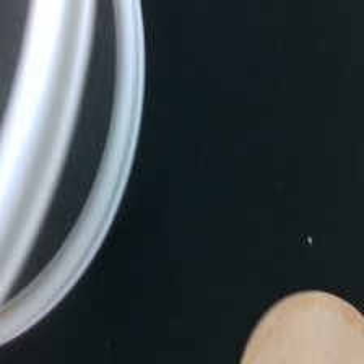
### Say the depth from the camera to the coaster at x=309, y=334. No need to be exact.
around 31 cm

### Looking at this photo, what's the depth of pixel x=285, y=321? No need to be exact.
around 31 cm

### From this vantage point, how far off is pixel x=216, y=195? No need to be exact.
around 32 cm

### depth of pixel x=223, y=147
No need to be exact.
around 32 cm

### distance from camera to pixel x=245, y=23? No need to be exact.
around 32 cm

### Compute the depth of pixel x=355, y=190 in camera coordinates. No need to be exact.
around 32 cm

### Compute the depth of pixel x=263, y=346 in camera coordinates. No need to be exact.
around 31 cm

